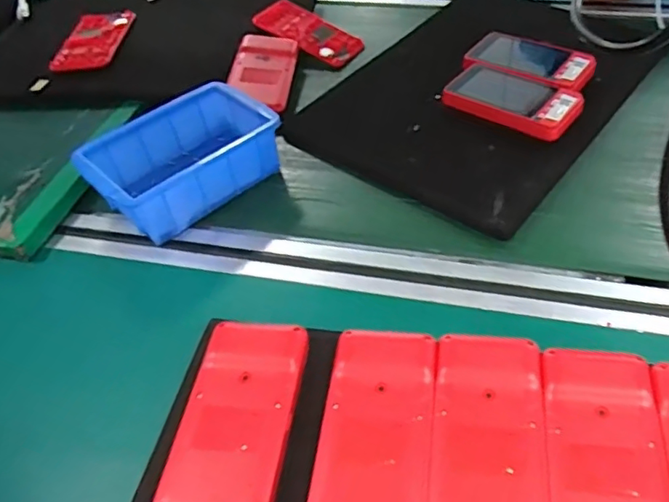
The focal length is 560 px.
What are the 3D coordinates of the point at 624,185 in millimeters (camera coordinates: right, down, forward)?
(246, -55, 450)

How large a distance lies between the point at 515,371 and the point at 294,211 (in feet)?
0.813

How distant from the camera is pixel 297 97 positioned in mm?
603

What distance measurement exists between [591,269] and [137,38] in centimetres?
60.1

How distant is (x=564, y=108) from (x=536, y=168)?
0.071 m

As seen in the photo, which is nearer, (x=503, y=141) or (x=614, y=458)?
(x=614, y=458)

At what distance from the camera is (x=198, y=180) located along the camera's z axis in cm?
45.8

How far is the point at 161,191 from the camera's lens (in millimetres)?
442

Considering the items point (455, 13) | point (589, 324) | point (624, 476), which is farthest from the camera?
point (455, 13)

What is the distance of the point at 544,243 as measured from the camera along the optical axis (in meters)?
0.422

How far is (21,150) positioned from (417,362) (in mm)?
471

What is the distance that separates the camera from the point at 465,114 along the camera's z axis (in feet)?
1.711

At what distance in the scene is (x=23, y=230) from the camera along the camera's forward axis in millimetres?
478

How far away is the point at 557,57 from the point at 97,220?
461 millimetres

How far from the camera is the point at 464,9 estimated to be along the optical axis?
0.646 meters

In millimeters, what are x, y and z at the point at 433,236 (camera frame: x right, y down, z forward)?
(81, -12, 445)

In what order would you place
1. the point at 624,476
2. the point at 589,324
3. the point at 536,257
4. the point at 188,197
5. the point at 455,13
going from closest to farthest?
the point at 624,476 → the point at 589,324 → the point at 536,257 → the point at 188,197 → the point at 455,13

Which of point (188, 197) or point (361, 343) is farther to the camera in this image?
point (188, 197)

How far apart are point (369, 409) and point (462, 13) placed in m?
0.504

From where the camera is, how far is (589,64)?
52.8 centimetres

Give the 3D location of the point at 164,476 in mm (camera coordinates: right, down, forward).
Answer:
(-92, 124, 322)

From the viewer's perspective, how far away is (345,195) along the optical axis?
49.2 centimetres
